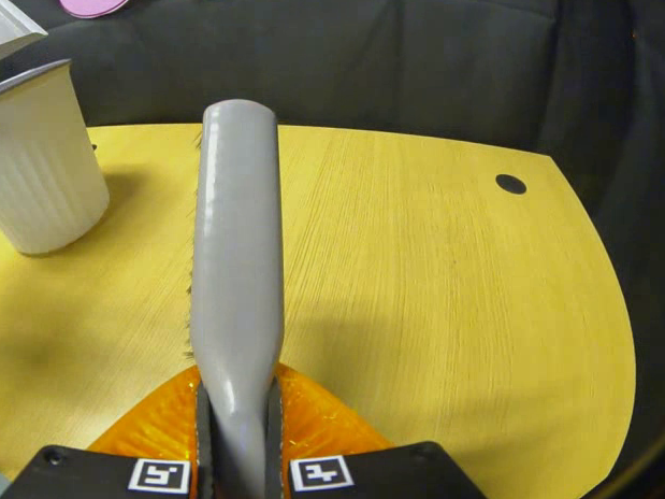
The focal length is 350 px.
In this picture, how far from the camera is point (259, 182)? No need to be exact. 13 cm
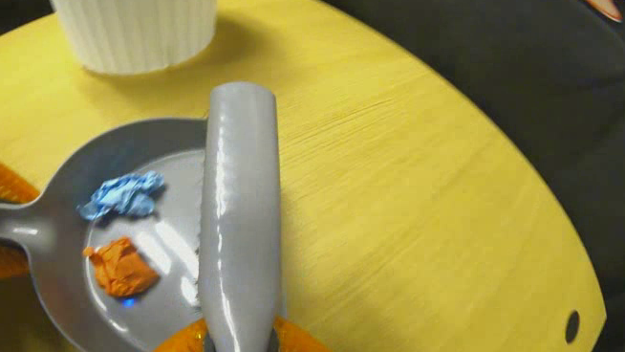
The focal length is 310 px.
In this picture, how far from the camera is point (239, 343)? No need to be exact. 10 cm
